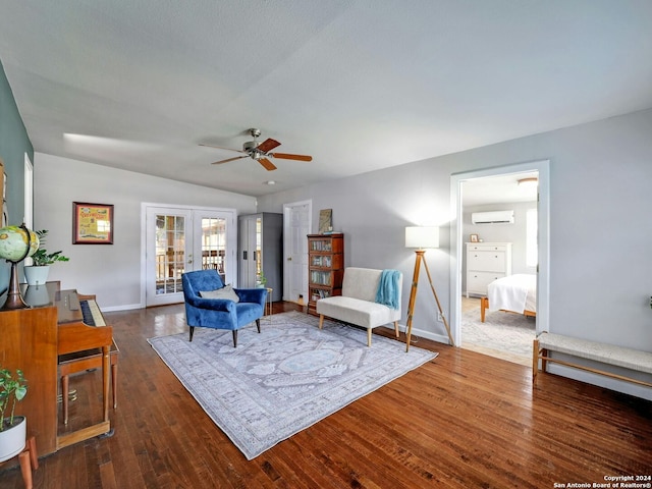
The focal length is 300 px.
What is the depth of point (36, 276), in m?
2.84
